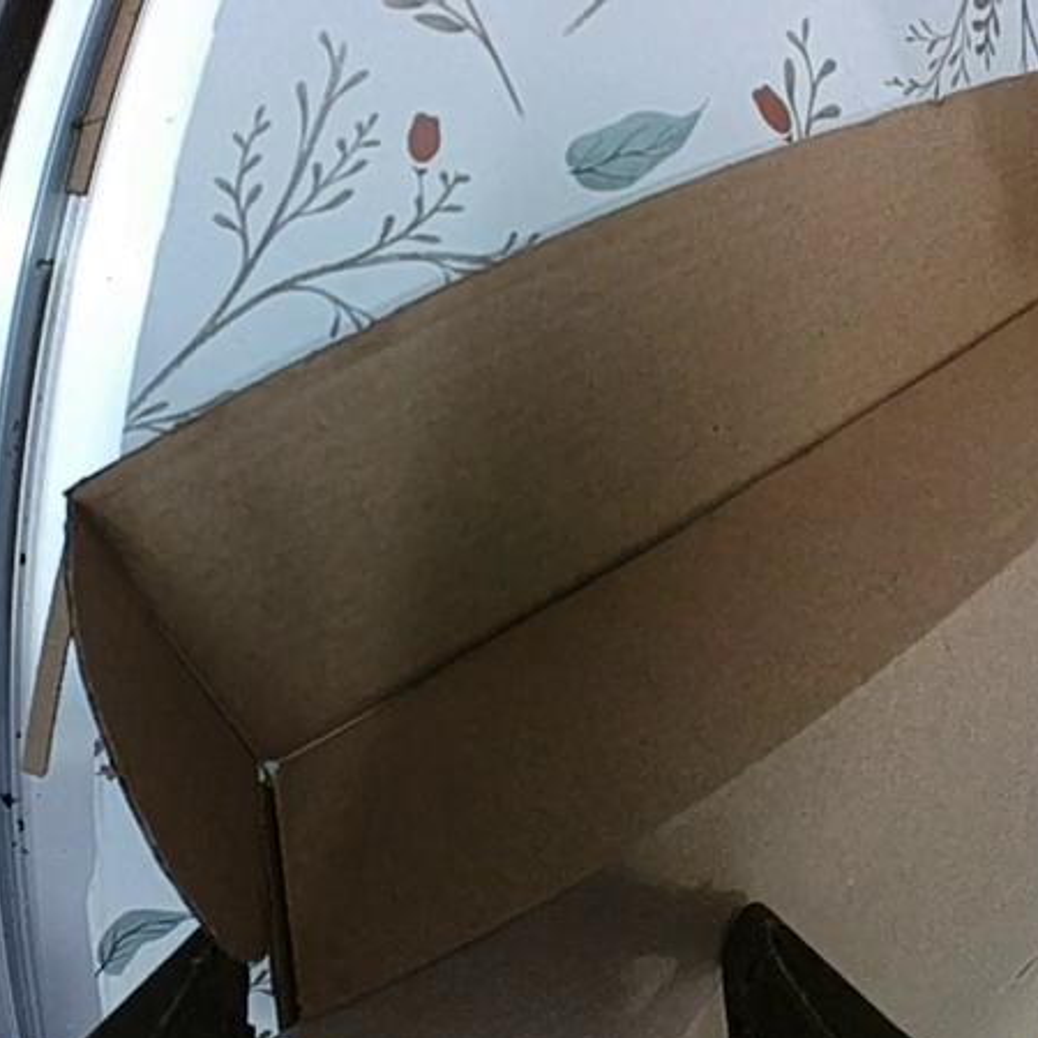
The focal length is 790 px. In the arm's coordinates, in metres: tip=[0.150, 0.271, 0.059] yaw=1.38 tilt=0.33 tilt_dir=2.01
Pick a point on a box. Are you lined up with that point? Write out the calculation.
Box: at (741, 547)
Where the gripper would land: (486, 955)
Gap right in the picture ≈ 0.053 m
Gap up in the picture ≈ 0.043 m
Picture right, in the arm's axes = (cos(yaw), sin(yaw)) = (cos(1.38), sin(1.38)) = (0.190, 0.982)
Picture up, in the arm's axes = (-sin(yaw), cos(yaw)) = (-0.982, 0.190)
Move = gap right × picture right + gap up × picture up = 0.053 × (0.190, 0.982) + 0.043 × (-0.982, 0.190) = (-0.032, 0.060) m
Target = tip + move = (0.150, 0.271) + (-0.032, 0.060) = (0.118, 0.331) m
Length of the move = √((-0.032)² + 0.060²) = 0.068 m
Lined up (within 0.02 m)? 0.068 ≥ 0.02, so no
